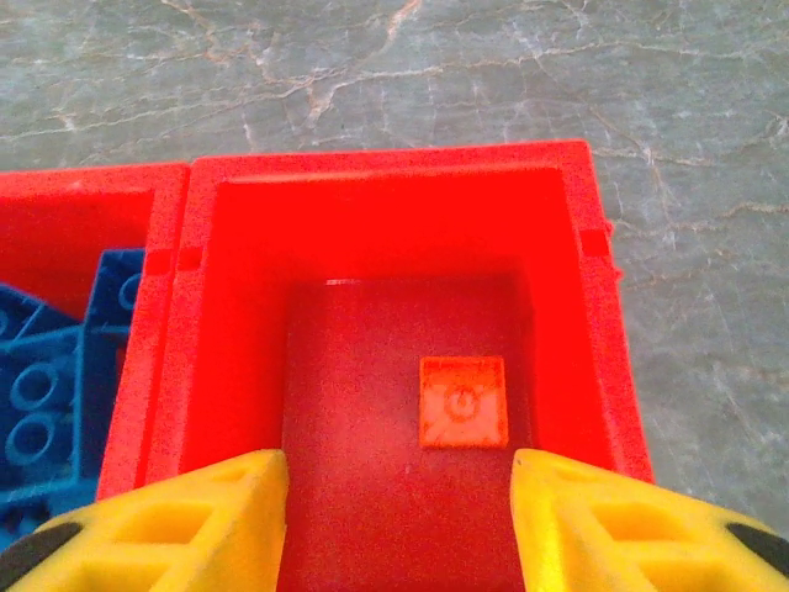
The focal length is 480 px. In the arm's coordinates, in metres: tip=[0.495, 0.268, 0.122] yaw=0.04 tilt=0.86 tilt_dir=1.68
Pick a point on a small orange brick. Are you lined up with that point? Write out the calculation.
Small orange brick: at (462, 400)
Where the gripper would land if it went straight down: (423, 484)
Error right in the picture ≈ 0.015 m
Error up in the picture ≈ 0.029 m
Picture right, in the arm's axes = (cos(yaw), sin(yaw)) = (cos(0.04), sin(0.04)) = (0.999, 0.040)
Picture up, in the arm's axes = (-sin(yaw), cos(yaw)) = (-0.040, 0.999)
Move = error right * picture right + error up * picture up = 0.015 * (0.999, 0.040) + 0.029 * (-0.040, 0.999) = (0.014, 0.030) m
Target = tip + move = (0.495, 0.268) + (0.014, 0.030) = (0.509, 0.298) m
Distance to move = sqrt(0.014^2 + 0.030^2) = 0.033 m
Lined up (within 0.02 m)? 0.033 >= 0.02, so no
